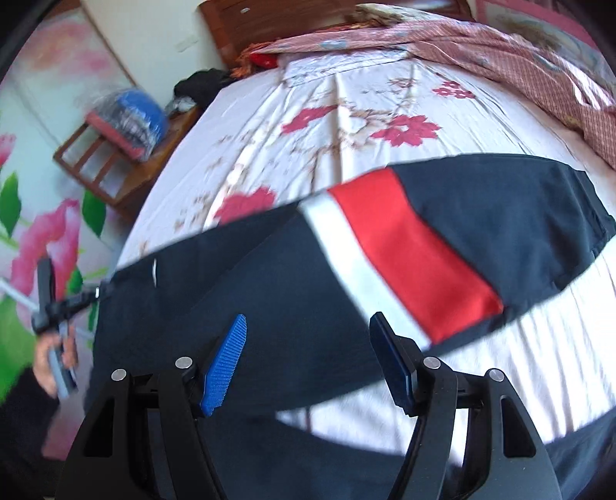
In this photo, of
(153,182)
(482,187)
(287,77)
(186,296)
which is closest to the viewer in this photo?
(482,187)

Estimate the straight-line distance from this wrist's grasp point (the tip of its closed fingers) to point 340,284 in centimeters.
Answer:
7.1

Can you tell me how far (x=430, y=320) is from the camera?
6.25 inches

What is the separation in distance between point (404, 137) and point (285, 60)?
900mm

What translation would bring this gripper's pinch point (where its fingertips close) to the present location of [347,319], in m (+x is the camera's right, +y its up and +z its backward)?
(0.030, -0.013, -0.053)

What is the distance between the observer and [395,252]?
0.194 m

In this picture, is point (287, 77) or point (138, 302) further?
point (287, 77)

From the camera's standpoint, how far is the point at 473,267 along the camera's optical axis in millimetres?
163

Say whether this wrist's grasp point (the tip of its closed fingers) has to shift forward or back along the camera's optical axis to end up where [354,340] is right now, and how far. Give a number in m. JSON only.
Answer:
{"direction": "forward", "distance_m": 0.045}

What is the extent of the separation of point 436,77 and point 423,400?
25.49 inches

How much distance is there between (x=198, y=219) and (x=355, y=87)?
452mm

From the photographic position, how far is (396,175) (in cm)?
22.5

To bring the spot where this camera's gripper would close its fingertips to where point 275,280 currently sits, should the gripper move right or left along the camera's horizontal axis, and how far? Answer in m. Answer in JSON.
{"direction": "left", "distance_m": 0.030}

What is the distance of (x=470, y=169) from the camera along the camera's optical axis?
0.210 m

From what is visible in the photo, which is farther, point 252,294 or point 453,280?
point 252,294

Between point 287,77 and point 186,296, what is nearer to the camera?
point 186,296

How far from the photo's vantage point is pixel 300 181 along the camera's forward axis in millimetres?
313

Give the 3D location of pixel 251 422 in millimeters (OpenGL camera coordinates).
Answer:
(-48, -142, -163)

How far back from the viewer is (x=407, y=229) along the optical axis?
20.0 centimetres

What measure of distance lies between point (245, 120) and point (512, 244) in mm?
614

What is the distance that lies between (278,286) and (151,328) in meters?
0.183

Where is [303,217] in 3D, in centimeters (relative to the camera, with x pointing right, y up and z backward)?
(-0.4, 3.5, -21.7)

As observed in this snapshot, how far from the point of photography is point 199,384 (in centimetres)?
6.6

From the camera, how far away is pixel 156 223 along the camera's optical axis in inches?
15.85

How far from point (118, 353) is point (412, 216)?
0.406m

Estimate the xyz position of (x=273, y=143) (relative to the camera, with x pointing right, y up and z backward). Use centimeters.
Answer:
(-6.4, 20.7, -39.7)

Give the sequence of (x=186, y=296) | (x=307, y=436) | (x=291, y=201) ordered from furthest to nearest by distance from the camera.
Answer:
(x=291, y=201), (x=186, y=296), (x=307, y=436)
